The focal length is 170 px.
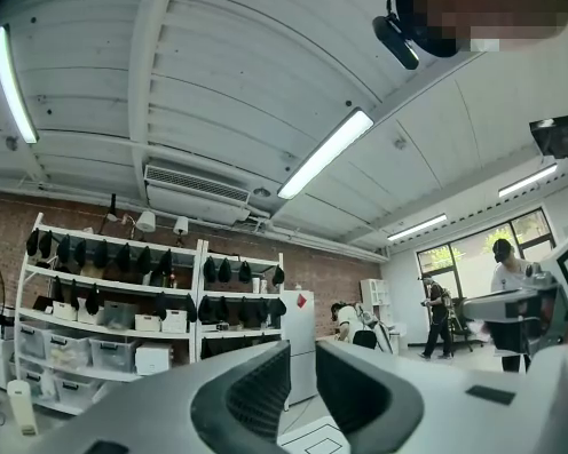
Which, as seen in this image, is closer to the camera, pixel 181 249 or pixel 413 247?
pixel 181 249

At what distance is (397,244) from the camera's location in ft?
14.958

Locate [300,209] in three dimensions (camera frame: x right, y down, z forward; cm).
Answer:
(30.7, -32.6, 324.4)

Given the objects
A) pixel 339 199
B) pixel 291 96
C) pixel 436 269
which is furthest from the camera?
pixel 436 269

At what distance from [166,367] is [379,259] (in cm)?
516.4

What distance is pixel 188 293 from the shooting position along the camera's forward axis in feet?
5.440

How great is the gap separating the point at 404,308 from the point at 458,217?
2872 millimetres

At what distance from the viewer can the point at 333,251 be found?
3.908 meters

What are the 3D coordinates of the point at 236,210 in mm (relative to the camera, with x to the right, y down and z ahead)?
(-713, -248, 2601)

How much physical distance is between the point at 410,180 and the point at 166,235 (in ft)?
12.879

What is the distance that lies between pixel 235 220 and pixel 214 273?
3.796 feet

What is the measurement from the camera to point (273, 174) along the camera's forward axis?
2450 millimetres

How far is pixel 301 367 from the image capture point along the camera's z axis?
6.206 ft

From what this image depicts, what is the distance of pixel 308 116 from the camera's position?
1672mm

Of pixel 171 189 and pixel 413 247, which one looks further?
pixel 413 247

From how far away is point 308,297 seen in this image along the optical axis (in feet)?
8.028

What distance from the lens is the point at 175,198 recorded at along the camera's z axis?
7.425ft

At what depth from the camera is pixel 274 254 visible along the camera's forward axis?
330.9cm

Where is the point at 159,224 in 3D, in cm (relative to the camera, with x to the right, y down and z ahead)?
(-197.7, -8.9, 250.0)

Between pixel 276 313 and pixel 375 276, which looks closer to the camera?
pixel 276 313

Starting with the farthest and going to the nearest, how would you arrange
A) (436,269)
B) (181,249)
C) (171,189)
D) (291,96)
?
(436,269) > (171,189) > (181,249) > (291,96)

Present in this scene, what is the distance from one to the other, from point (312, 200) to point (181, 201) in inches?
80.71

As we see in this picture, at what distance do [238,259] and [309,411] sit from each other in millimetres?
2216
